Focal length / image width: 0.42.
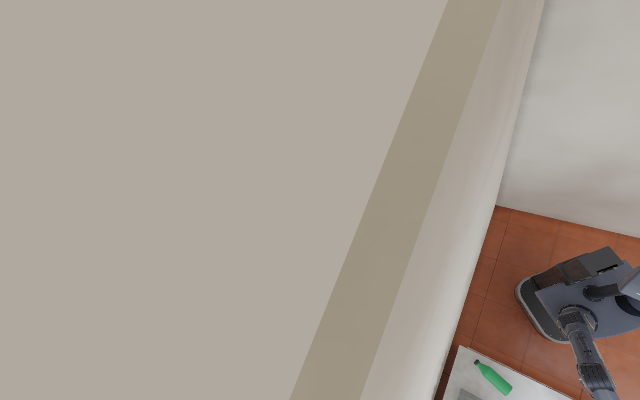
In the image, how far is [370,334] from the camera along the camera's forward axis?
0.841ft

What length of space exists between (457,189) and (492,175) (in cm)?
78.1

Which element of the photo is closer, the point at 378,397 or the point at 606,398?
the point at 378,397

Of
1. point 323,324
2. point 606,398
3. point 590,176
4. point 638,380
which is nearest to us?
point 323,324

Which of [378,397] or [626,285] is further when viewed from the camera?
[626,285]

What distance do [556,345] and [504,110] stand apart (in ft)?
7.870

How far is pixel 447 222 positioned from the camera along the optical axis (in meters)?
0.403

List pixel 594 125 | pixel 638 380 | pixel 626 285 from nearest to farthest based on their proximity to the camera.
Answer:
pixel 626 285 < pixel 594 125 < pixel 638 380

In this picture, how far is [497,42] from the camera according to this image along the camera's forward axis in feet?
1.181

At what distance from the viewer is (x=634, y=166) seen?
149.7cm

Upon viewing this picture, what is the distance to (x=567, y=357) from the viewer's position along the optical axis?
7.007 ft

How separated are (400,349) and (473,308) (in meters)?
2.603

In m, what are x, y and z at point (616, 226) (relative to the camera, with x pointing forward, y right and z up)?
(2.162, 2.260, -0.202)

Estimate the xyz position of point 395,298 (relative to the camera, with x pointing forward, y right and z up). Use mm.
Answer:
(257, 68, -89)

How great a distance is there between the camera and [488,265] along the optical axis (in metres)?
2.558

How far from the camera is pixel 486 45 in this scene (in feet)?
0.999

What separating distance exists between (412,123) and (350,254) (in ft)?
0.516

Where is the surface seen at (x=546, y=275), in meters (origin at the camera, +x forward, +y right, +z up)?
(1.846, 1.474, -0.491)

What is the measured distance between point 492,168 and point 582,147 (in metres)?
1.036

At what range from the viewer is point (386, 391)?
0.344 metres

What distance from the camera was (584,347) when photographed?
4.027 ft

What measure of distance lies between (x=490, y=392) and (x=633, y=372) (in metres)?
1.327
